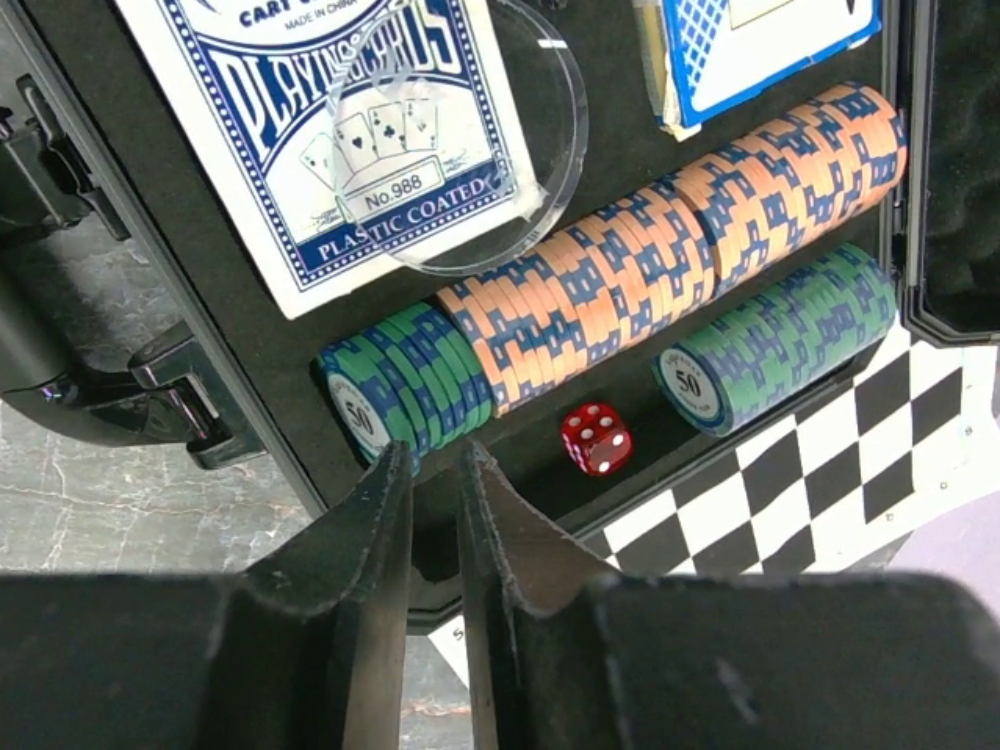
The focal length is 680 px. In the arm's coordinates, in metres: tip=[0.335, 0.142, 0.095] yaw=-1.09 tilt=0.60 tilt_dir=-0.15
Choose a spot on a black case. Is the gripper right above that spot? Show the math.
Black case: pixel (963, 240)
Going straight down, the gripper lands at: (408, 420)
Error right in the picture ≈ 0.213 m
Error up in the picture ≈ 0.024 m
Picture right, in the arm's axes = (cos(yaw), sin(yaw)) = (cos(-1.09), sin(-1.09)) = (0.462, -0.887)
Picture up, in the arm's axes = (-sin(yaw), cos(yaw)) = (0.887, 0.462)
Move = error right × picture right + error up × picture up = 0.213 × (0.462, -0.887) + 0.024 × (0.887, 0.462) = (0.120, -0.178) m
New position = tip + move = (0.335, 0.142) + (0.120, -0.178) = (0.455, -0.036) m
Distance to move = √(0.120² + (-0.178)²) = 0.215 m
Lined up (within 0.02 m)? 0.215 ≥ 0.02, so no
